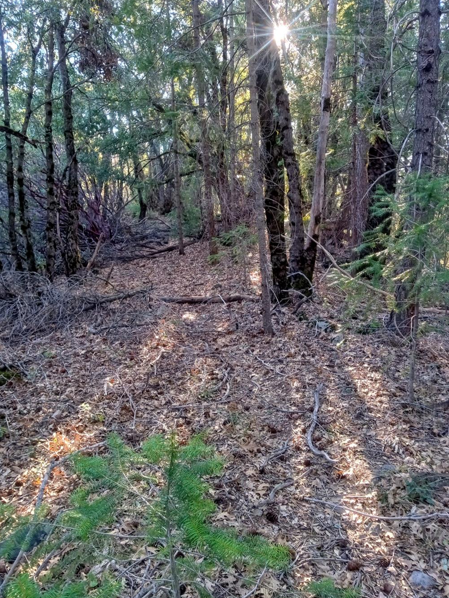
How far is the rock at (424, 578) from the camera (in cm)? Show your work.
Edges: (410, 574), (432, 586)
Physical size ≈ 15.3 cm
Size in pixels = √((432 - 410)² + (586 - 574)²) = 25 px
Focal length ≈ 390 px
Depth = focal length · physical size / size in pixels = 390 · 15.3 / 25 = 238.7 cm
